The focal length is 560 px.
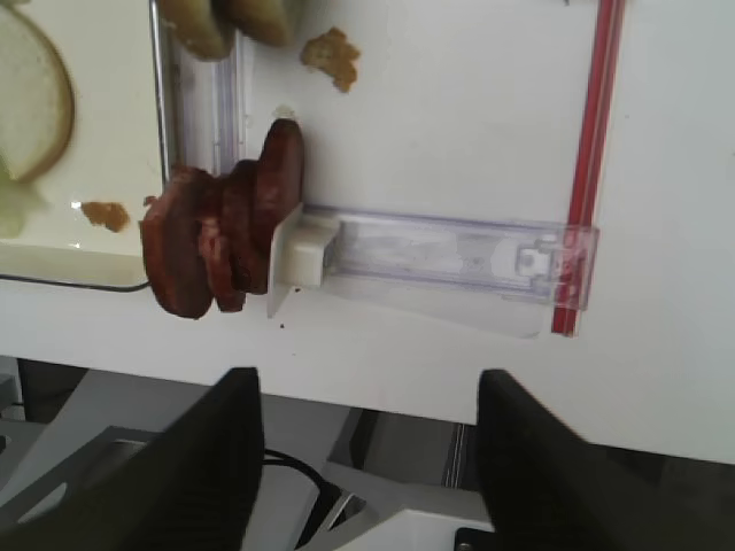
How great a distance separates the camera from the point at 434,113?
248 mm

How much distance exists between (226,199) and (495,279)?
0.13m

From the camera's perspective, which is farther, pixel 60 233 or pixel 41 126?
pixel 60 233

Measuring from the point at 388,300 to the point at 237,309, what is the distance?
0.07 m

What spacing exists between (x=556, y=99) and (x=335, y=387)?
176 millimetres

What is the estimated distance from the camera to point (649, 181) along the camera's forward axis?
0.789ft

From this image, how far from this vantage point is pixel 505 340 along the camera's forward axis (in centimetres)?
27.2

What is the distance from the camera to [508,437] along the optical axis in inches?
3.81

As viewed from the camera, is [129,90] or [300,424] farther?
[300,424]

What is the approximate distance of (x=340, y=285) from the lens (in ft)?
0.91

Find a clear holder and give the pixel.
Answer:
(447, 254)

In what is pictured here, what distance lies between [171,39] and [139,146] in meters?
0.05

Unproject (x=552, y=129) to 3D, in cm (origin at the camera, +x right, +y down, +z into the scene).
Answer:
(7.8, -5.5, 24.1)

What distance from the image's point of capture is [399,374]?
288 millimetres

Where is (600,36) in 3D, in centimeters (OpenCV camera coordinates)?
(9.3, -9.0, 22.8)

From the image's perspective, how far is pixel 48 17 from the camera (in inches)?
10.36

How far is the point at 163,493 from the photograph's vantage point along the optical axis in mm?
74

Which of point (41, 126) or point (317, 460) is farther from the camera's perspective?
point (317, 460)
